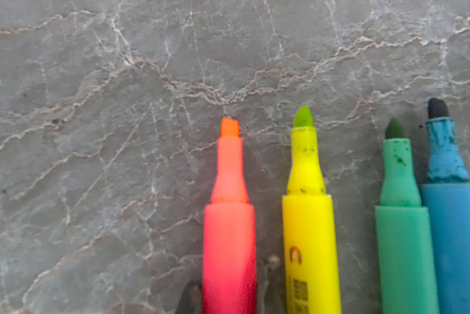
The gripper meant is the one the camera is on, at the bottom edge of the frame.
Find: distance between gripper tips and the uncapped pink pen located at <228, 238>. Use m.
=> About 0.021 m.
